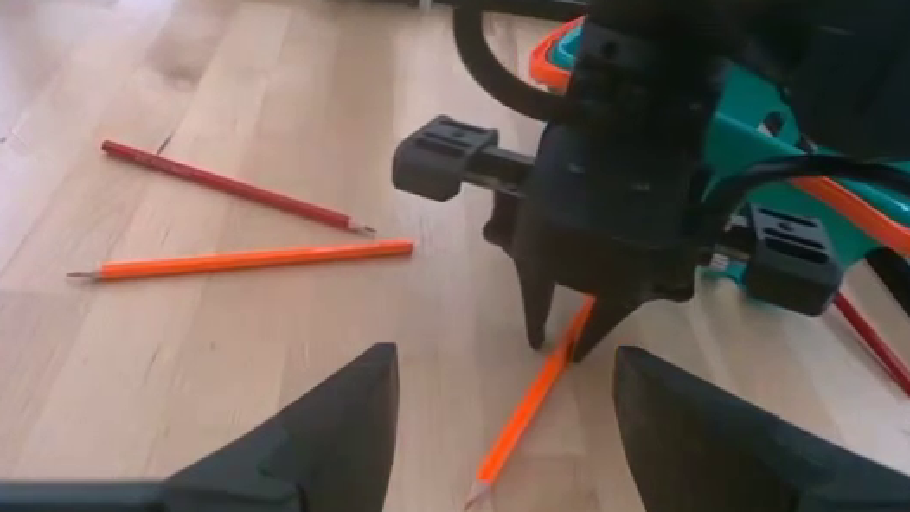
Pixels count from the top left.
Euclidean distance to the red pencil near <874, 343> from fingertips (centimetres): 32.7
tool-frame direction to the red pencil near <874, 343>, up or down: down
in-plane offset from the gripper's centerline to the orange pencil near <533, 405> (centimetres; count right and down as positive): [3.0, 9.0]
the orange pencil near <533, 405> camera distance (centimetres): 26.9
